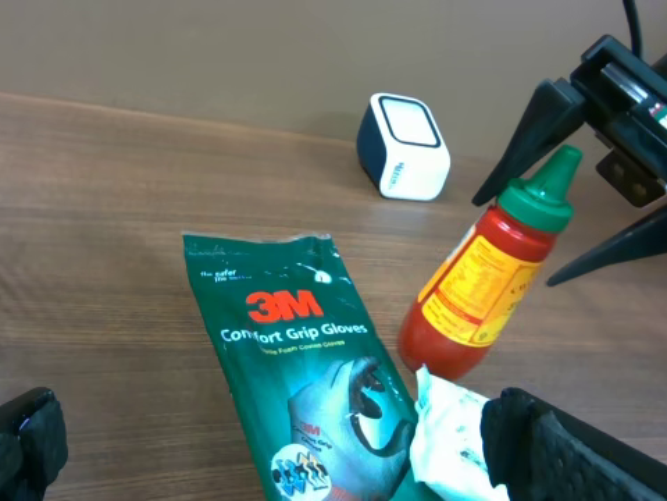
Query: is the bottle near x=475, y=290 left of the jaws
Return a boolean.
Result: false
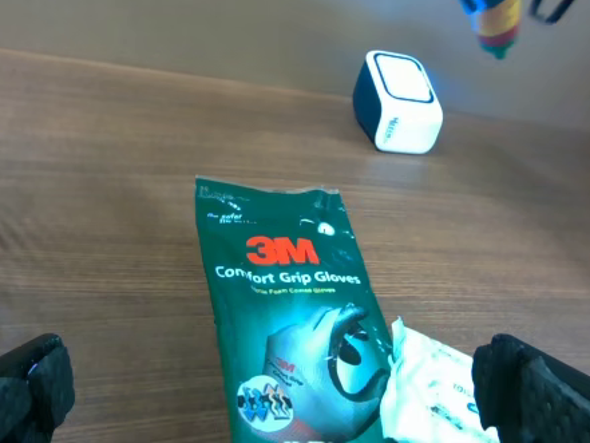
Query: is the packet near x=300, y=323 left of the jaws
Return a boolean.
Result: false
